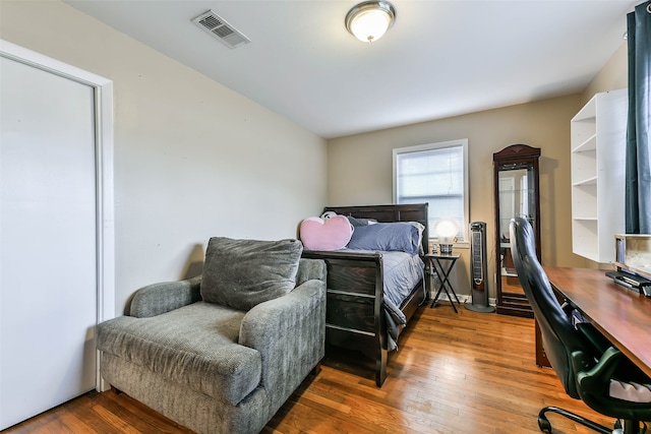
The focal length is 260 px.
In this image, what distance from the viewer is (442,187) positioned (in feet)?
11.6

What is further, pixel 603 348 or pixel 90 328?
pixel 90 328

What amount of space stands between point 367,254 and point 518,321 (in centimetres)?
214

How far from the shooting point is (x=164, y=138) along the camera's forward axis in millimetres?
2062

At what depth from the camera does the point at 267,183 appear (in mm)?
3104

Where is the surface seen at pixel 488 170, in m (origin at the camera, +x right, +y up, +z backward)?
(2.03, 0.58, -3.27)

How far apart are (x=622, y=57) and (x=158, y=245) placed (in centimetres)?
378

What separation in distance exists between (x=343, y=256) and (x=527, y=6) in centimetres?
195

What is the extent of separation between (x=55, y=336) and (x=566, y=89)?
186 inches

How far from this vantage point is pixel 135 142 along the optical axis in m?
1.89

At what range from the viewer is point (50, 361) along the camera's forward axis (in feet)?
5.08

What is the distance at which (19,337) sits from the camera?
1447mm

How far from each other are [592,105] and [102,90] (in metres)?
3.52

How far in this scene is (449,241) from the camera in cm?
338

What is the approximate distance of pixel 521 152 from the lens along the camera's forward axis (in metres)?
2.95

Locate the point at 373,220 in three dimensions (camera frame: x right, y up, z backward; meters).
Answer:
(0.69, -0.04, -3.77)

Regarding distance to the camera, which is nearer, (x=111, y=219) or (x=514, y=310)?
(x=111, y=219)

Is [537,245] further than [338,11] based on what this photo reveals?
Yes

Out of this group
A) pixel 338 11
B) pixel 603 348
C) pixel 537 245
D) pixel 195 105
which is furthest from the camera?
pixel 537 245

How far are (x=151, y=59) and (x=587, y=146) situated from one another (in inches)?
140

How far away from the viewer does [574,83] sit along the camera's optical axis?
260cm

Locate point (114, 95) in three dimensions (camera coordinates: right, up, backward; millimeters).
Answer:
(-1433, 828, -1786)

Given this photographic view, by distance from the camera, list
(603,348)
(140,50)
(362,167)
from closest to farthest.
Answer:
(603,348) → (140,50) → (362,167)
